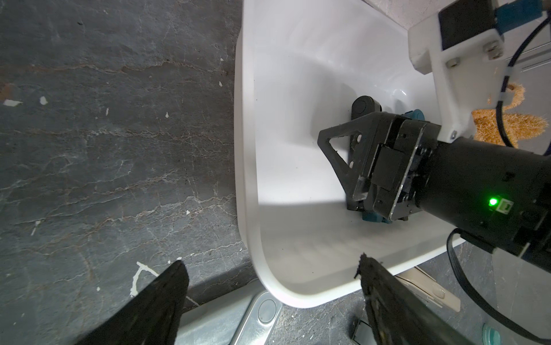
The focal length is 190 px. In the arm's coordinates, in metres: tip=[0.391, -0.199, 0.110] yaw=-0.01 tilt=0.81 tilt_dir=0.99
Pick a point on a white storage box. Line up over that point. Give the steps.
White storage box: pixel (320, 53)
Going straight down, the gripper lands at: (258, 264)
Error right in the image ≈ 0.104 m
Error up in the image ≈ 0.205 m
Image right, in the arm's axes = (cos(yaw), sin(yaw)) = (cos(-0.01), sin(-0.01)) = (1.000, -0.010)
Image up, in the arm's axes = (-sin(yaw), cos(yaw)) = (0.010, 1.000)
Move = error right · image right + error up · image up = 0.104 · (1.000, -0.010) + 0.205 · (0.010, 1.000) = (0.106, 0.204) m
Target = tip + move = (0.391, -0.199) + (0.106, 0.204) = (0.497, 0.005) m
Length of the move = √(0.106² + 0.204²) = 0.230 m
Lined up already (within 0.02 m)? 0.230 ≥ 0.02, so no
